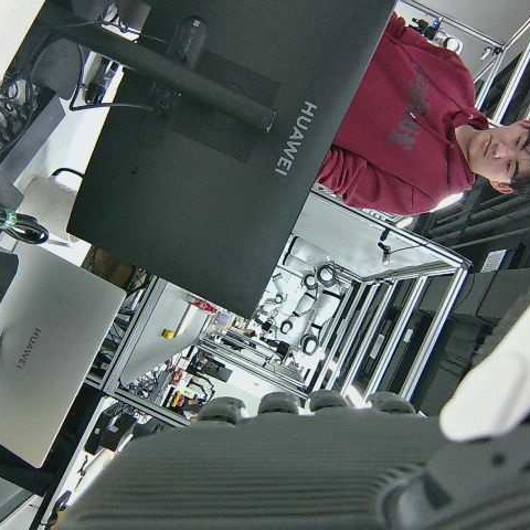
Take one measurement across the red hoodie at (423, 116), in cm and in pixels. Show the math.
Physical span ≈ 48.1 cm
Opposite edges: (380, 210), (453, 53)
Apparent span = √((453 - 380)² + (210 - 53)²) = 173 px
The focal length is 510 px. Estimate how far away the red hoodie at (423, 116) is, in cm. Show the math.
Distance = focal length · physical span / apparent span = 510 · 48.1 / 173 = 141.8 cm
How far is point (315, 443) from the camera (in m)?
0.108
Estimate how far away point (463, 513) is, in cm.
8.7
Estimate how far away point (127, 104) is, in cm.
70.7
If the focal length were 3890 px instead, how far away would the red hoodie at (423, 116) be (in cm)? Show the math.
Distance = focal length · physical span / apparent span = 3890 · 48.1 / 173 = 1081.6 cm
